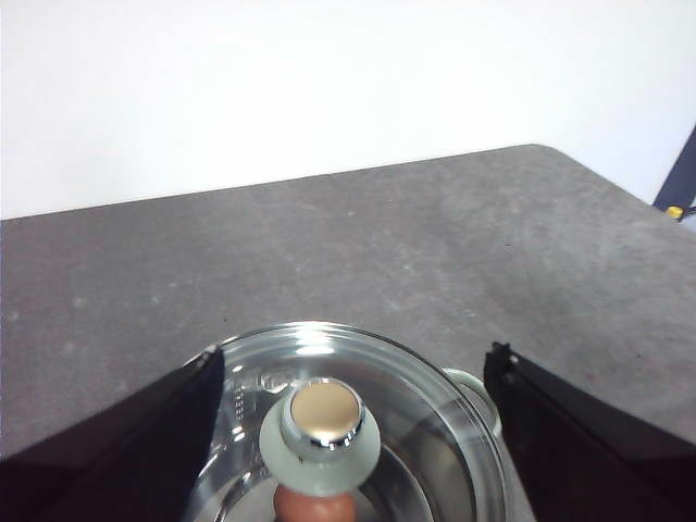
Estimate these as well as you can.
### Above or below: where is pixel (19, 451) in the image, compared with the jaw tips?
Pixel (19, 451) appears below the jaw tips in the image.

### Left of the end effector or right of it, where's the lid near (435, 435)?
Right, that's it.

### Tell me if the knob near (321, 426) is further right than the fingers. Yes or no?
no

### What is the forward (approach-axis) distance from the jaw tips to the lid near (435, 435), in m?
Around 0.180 meters to go.

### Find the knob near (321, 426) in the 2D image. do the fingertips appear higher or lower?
In the 2D image, the fingertips appear higher than the knob near (321, 426).

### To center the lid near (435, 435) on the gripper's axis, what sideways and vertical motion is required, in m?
Shift 0.058 meters right and 0.174 meters down.

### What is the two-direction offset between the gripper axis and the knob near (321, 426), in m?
You'd move 0.018 meters left and 0.100 meters down.

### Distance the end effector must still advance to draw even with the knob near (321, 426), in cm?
9.8 centimeters in the pointing direction.

